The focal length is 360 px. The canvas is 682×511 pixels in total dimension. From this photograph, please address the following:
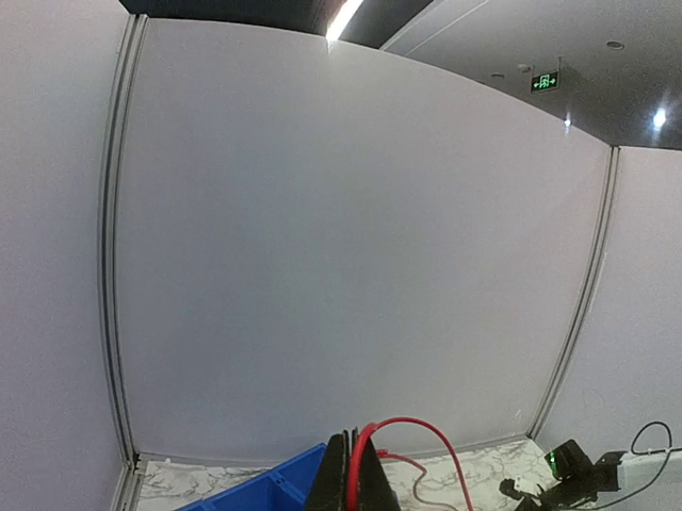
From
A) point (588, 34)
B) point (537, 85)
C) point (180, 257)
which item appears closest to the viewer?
point (180, 257)

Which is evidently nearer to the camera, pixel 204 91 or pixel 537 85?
pixel 204 91

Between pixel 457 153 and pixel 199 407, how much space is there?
30.60 inches

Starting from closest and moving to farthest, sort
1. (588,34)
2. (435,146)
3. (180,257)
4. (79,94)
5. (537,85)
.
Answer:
(79,94) < (180,257) < (435,146) < (588,34) < (537,85)

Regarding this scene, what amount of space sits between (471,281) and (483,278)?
3.3cm

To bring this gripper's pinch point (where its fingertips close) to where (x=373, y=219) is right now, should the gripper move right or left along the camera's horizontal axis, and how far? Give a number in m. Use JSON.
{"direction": "right", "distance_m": 0.049}

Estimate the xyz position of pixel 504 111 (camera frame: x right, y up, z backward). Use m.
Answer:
(0.352, 0.340, -0.707)

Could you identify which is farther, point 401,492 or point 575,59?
point 575,59

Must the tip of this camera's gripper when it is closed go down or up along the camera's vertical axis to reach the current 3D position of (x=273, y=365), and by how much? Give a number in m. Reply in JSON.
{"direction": "down", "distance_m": 0.161}

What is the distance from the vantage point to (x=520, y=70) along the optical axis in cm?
259.1

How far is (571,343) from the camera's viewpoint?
929mm

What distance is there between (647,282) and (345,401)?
83.4 centimetres

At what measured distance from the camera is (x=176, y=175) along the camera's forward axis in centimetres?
58.2

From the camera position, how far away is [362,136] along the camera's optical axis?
650mm

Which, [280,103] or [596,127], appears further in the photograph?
[596,127]

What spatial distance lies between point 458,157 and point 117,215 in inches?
26.97

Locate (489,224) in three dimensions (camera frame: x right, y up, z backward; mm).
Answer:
(320, 87, -766)

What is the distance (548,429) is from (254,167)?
1.14m

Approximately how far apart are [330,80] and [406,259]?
385 millimetres

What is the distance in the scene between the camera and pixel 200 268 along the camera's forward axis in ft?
2.08

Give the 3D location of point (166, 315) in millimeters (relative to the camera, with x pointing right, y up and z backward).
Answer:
(-354, -103, -638)

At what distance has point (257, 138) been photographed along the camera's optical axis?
23.75 inches

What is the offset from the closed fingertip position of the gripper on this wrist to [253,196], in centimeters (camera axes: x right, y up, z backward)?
(-17.2, 17.3, -53.5)

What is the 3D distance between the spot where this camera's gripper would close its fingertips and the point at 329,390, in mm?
713

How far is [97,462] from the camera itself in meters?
0.51

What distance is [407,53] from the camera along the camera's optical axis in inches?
115.21

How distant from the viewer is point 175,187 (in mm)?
587
